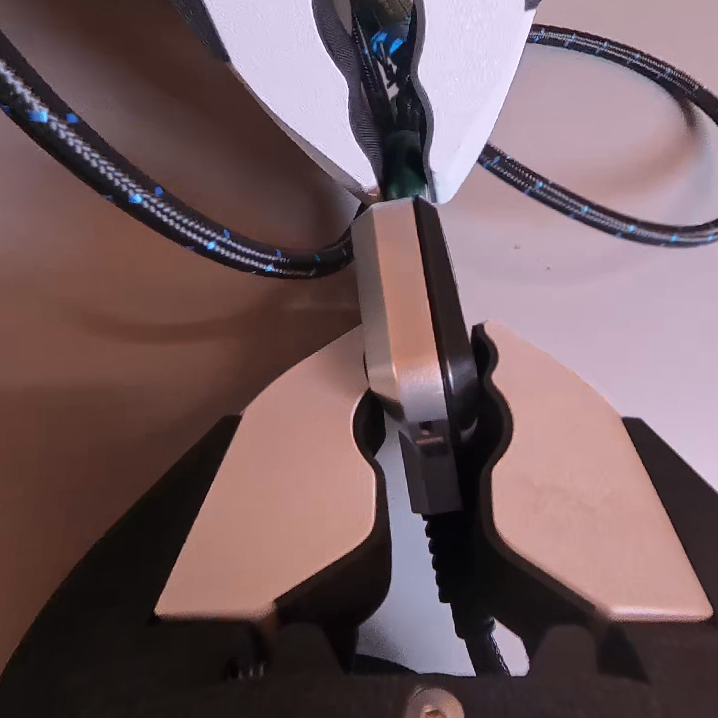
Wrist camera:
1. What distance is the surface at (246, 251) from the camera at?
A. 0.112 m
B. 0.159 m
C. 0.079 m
A
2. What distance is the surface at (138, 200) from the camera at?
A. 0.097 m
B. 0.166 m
A
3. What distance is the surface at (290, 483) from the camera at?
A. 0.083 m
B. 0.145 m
A
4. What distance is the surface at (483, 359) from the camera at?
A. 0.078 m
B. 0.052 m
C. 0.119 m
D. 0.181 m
C
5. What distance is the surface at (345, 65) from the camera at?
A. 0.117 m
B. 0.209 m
A
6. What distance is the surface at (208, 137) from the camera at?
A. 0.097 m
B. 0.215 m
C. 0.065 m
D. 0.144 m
B
